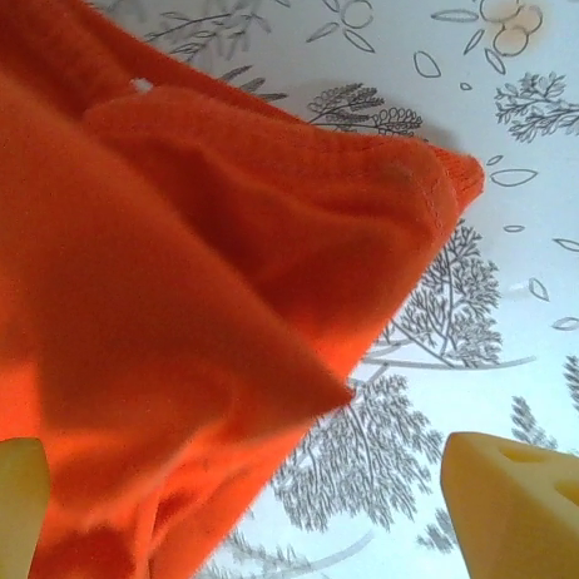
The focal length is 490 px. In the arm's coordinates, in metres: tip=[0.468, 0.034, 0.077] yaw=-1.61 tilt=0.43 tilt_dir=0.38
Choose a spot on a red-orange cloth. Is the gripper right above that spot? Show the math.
Red-orange cloth: at (146, 281)
Where the gripper would land: (252, 437)
Error right in the picture ~ -0.022 m
Error up in the picture ~ 0.033 m
Picture right, in the arm's axes = (cos(yaw), sin(yaw)) = (cos(-1.61), sin(-1.61)) = (-0.039, -0.999)
Picture up, in the arm's axes = (-sin(yaw), cos(yaw)) = (0.999, -0.039)
Move = error right * picture right + error up * picture up = -0.022 * (-0.039, -0.999) + 0.033 * (0.999, -0.039) = (0.034, 0.021) m
Goal = tip + move = (0.468, 0.034) + (0.034, 0.021) = (0.502, 0.055) m
Distance to move = sqrt(0.034**2 + 0.021**2) = 0.040 m
Lined up (within 0.02 m)? 0.040 >= 0.02, so no
